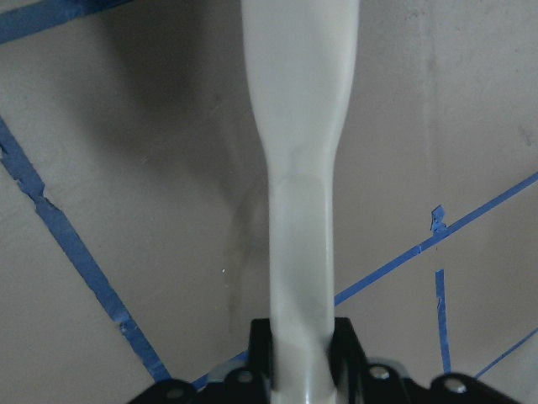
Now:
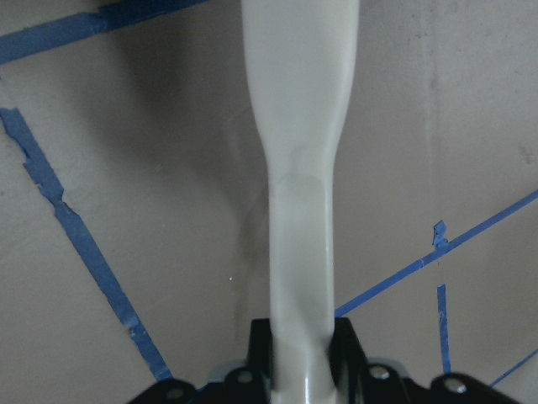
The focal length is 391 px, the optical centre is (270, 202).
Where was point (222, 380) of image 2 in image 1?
on the gripper
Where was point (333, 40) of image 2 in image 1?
moved
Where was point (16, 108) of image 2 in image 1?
out of view
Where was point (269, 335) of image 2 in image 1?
on the gripper
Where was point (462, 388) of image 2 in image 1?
on the gripper
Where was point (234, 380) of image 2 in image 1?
on the gripper
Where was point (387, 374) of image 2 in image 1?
on the gripper
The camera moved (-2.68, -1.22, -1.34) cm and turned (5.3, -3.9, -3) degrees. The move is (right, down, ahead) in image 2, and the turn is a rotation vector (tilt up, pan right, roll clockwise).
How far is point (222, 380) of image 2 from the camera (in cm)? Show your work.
Same point in image 1: it moves with the camera, so can't triangulate
Estimated depth ≈ 11.6 cm
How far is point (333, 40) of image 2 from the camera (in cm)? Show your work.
Same point in image 1: it moved, so can't triangulate
Estimated depth ≈ 12.3 cm
